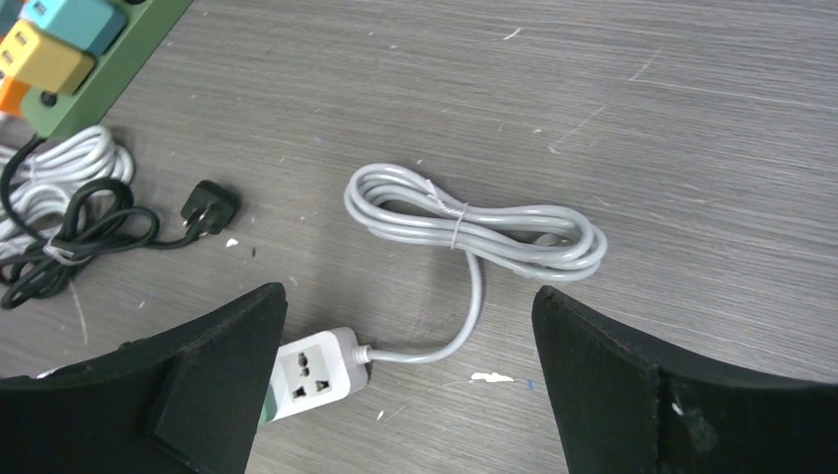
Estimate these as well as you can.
Question: Cropping in from just one edge, from which edge, bottom or top, would the teal plug at [85, 22] survive longer than the green power strip?
Answer: bottom

Question: In image terms, which way, right or left, should the gripper shift to go from the black plug at [213, 204] over to the green power strip?
Answer: left

Question: To line up the gripper with the green power strip, which way, left or right, should the gripper be moved in the camera's view?
Answer: left

Question: Starting your eye at the teal plug at [85, 22] in the image and moving it to the black plug at [213, 204], does your gaze move right or left?
Answer: right

Question: If the image is read out row by row starting from the top, is the teal plug at [85, 22] reached before the green power strip?
Answer: yes

Question: Where would you grab the teal plug at [85, 22], its right or left side, to pull it out toward the nearest side edge of the image?
Answer: left

